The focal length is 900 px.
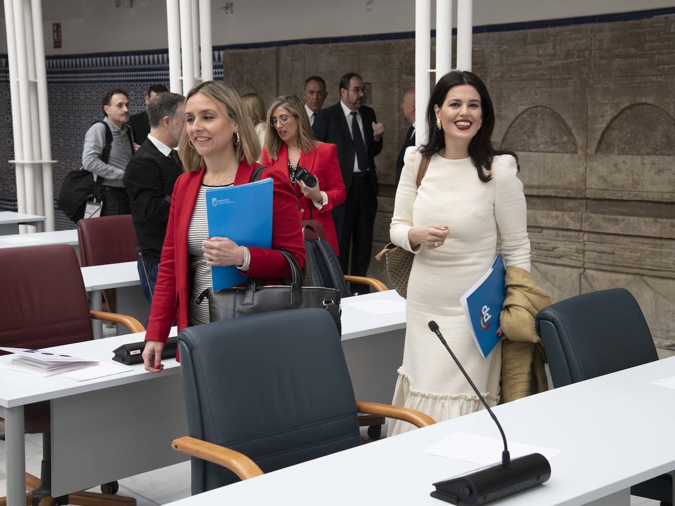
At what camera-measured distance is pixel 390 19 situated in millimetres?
7929

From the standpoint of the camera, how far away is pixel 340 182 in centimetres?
562

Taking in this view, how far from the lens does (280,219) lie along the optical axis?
9.72ft

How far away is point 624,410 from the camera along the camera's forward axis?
245cm

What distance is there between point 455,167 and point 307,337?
33.3 inches

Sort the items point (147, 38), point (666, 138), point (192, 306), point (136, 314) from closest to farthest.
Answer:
point (192, 306) < point (136, 314) < point (666, 138) < point (147, 38)

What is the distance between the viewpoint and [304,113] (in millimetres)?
5514

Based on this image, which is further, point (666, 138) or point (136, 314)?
point (666, 138)

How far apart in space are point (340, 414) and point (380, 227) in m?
5.70

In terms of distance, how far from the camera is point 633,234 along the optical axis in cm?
635

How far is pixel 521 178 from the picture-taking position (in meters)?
7.05

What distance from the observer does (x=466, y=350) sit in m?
3.01

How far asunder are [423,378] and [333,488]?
47.2 inches

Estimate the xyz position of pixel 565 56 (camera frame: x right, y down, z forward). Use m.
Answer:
(1.68, -1.45, 6.66)

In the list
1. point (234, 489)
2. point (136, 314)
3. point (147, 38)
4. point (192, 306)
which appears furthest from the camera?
point (147, 38)

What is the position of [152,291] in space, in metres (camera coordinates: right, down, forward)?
(-0.90, 0.19, 4.39)

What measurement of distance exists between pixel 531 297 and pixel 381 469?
110cm

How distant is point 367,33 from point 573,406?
6.17 meters

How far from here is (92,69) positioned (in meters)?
11.2

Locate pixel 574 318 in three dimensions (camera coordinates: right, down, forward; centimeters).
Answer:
(73, 20, 279)

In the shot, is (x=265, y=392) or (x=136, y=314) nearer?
(x=265, y=392)

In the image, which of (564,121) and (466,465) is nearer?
(466,465)

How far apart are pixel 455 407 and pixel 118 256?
9.47 feet
